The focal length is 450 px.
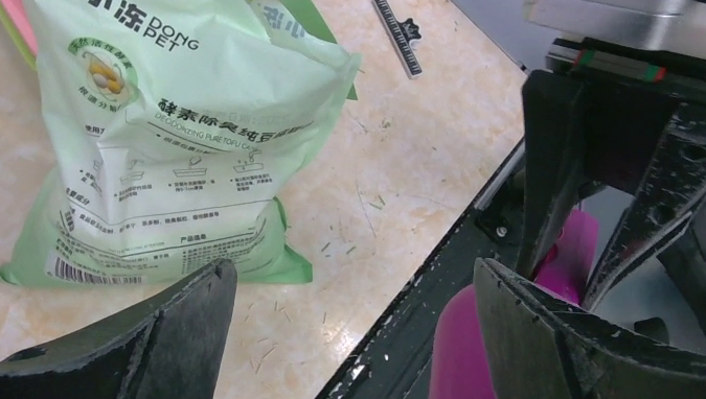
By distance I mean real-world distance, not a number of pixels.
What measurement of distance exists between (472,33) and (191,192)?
61.1cm

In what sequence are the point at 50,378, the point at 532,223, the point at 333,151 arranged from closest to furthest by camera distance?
the point at 50,378
the point at 532,223
the point at 333,151

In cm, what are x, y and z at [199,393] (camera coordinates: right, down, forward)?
(-4.0, 5.0, 11.5)

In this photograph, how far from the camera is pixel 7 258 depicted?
379 millimetres

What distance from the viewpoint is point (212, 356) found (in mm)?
127

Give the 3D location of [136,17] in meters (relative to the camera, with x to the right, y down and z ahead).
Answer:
(-0.131, -0.110, 0.274)

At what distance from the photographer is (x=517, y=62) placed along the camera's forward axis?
0.814 metres

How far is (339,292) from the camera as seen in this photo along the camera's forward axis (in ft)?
1.576

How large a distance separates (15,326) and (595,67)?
44.0 centimetres

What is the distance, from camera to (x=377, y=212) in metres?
0.542

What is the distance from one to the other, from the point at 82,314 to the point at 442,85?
0.548m

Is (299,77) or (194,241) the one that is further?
(194,241)

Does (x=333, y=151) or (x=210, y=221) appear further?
(x=333, y=151)

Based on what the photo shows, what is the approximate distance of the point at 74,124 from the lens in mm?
298

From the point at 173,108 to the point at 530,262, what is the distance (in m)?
0.219

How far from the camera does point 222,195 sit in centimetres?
34.0

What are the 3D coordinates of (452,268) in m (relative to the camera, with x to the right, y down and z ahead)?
(0.120, 0.085, 0.546)

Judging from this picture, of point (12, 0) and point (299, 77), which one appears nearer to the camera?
point (299, 77)

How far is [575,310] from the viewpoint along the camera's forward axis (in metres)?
0.099

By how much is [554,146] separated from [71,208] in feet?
0.948

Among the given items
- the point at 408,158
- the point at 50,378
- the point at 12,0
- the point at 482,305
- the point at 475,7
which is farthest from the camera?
the point at 475,7

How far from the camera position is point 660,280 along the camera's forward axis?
67.0 cm

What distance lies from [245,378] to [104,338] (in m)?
0.360
